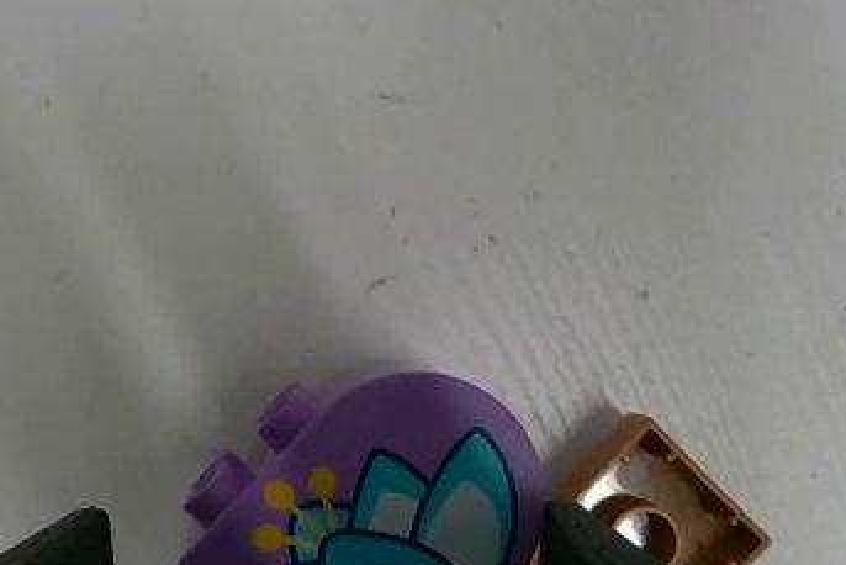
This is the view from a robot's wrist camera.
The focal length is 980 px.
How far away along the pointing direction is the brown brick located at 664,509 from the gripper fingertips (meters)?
0.012 meters.
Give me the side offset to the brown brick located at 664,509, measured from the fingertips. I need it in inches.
2.3 inches to the right.
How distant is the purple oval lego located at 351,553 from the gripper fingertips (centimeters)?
1.1 centimeters.
